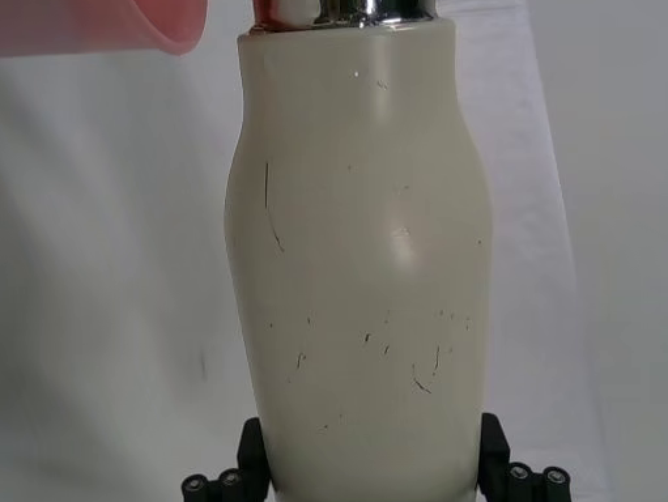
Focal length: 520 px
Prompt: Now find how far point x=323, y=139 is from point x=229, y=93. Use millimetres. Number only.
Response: 328

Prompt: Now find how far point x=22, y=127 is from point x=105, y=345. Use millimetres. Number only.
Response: 88

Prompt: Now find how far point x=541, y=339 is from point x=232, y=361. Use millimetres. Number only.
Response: 326

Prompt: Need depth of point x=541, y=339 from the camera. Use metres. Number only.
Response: 0.51

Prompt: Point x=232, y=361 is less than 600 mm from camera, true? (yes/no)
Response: yes

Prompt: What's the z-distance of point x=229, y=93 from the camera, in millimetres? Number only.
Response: 404

